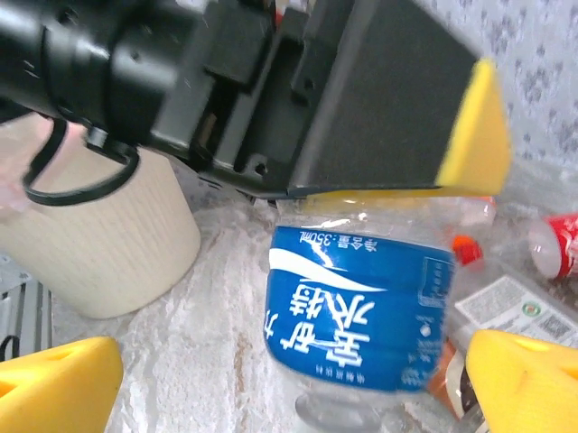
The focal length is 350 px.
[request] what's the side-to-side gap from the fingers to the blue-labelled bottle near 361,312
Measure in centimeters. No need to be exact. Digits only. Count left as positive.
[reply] -2
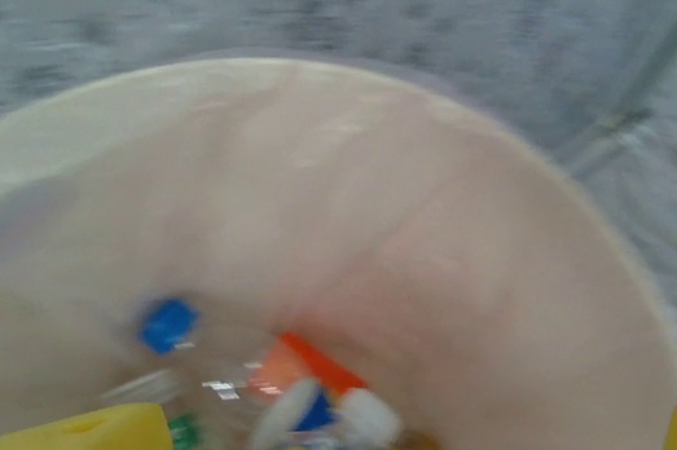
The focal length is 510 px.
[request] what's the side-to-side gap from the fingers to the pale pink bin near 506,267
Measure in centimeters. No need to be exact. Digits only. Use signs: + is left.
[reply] -4
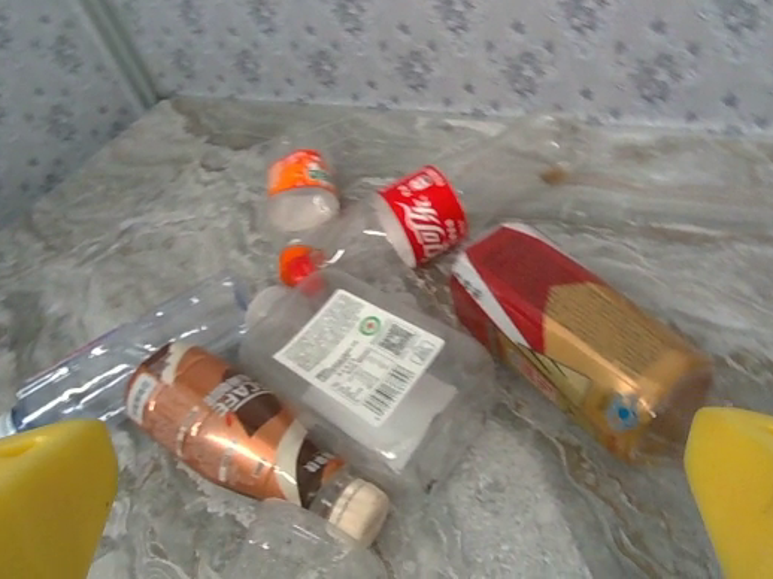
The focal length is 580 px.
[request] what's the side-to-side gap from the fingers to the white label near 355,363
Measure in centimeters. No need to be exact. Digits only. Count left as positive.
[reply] 2
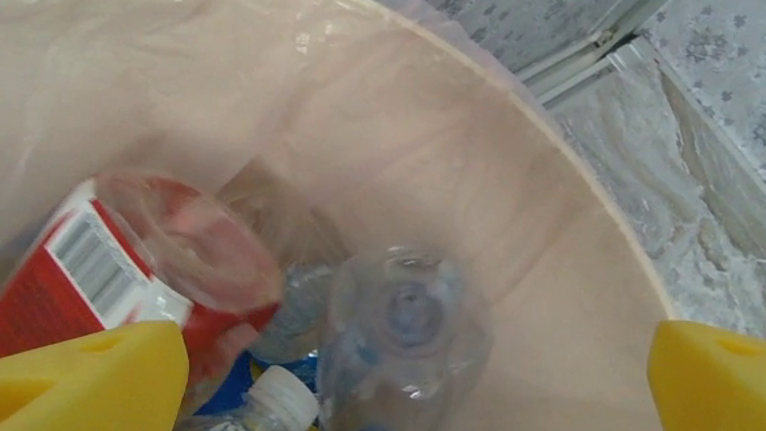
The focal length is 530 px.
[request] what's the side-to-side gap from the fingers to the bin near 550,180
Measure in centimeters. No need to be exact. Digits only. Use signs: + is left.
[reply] -4
